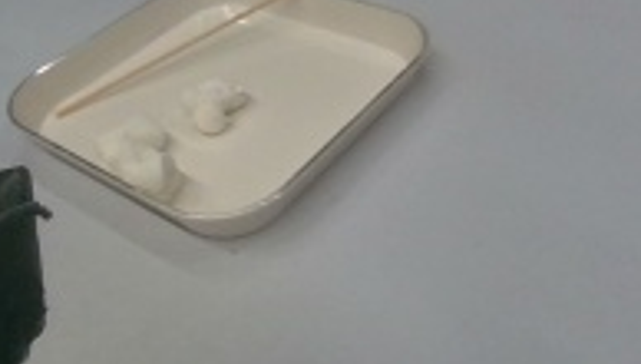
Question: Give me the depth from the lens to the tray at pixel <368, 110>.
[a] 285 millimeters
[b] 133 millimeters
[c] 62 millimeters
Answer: [a] 285 millimeters

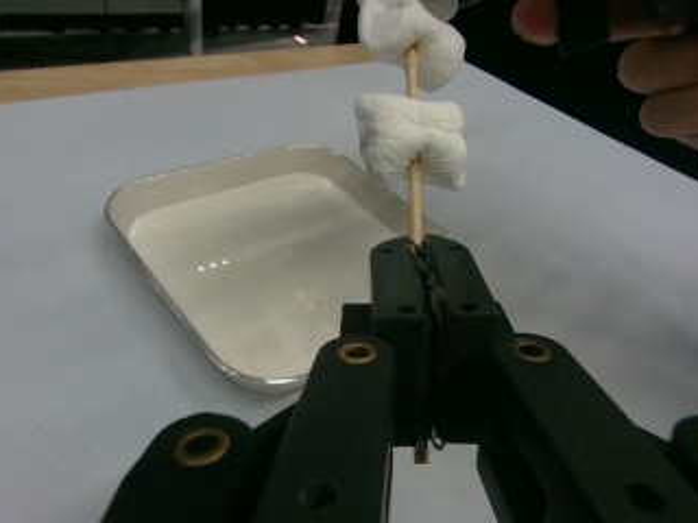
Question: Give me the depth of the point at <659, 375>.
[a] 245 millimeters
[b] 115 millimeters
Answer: [a] 245 millimeters

